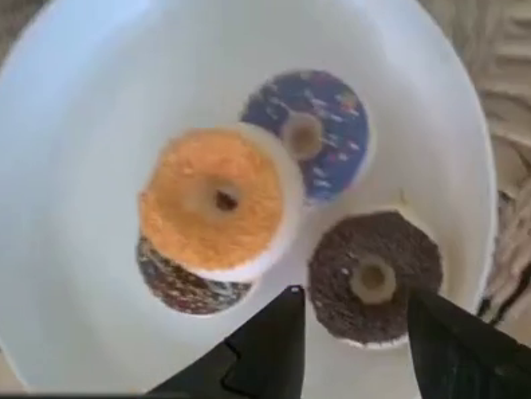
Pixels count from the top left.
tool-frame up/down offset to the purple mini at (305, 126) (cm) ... up 3.9
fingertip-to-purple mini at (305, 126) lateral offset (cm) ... left 1.6
